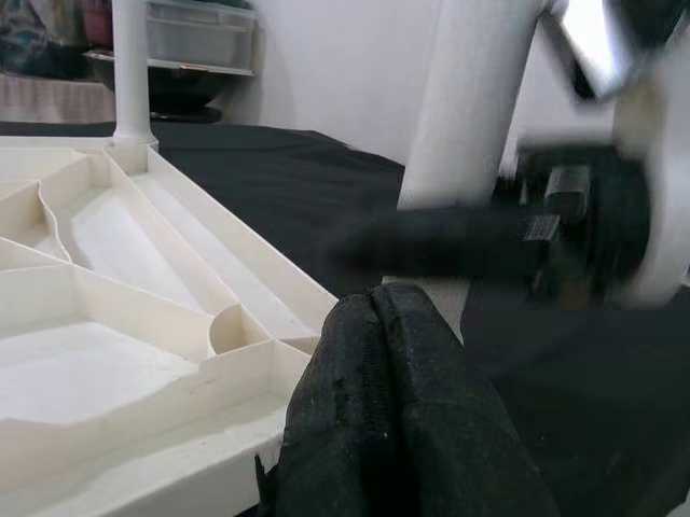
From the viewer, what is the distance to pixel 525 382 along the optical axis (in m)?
0.266

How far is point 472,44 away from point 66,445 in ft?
0.604

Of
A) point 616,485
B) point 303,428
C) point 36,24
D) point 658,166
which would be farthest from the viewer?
point 36,24

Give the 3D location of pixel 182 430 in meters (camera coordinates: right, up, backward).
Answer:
(-0.061, -0.062, -0.162)

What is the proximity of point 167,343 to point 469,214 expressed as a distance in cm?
15.5

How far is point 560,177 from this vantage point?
0.141 metres

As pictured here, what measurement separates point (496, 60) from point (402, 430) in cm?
13.1

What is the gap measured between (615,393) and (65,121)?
1338 millimetres

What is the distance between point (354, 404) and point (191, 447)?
118 mm

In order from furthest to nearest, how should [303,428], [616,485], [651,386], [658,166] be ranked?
[651,386], [616,485], [658,166], [303,428]

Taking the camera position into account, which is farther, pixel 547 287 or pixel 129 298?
pixel 129 298

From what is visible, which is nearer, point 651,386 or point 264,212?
point 651,386

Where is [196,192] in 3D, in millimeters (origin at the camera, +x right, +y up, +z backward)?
(-128, 58, -369)

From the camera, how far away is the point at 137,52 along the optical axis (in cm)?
47.4

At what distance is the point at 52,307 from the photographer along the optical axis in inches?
8.93

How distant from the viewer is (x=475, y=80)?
0.489 ft

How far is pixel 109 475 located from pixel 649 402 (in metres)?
0.287

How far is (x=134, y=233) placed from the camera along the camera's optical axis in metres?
0.320

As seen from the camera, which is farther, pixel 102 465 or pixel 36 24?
pixel 36 24

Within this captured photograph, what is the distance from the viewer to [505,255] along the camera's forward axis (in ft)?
0.458

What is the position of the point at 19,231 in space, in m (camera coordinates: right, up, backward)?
(-0.217, 0.020, -0.289)

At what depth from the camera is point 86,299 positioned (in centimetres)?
23.0

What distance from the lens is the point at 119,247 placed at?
0.297 meters
